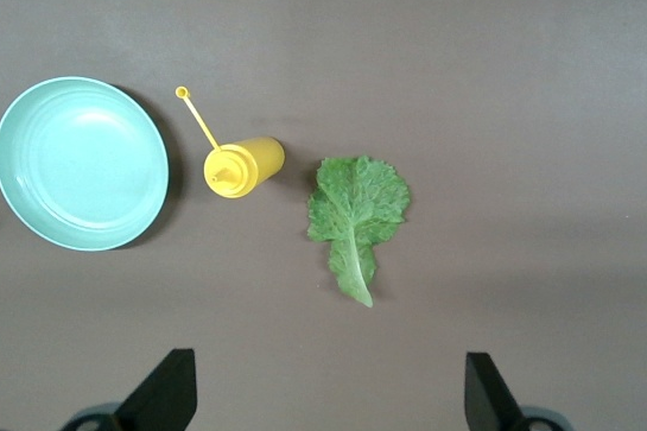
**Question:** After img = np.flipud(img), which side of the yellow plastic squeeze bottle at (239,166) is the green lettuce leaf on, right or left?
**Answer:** right

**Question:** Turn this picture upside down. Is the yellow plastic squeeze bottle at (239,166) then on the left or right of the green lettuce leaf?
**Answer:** right

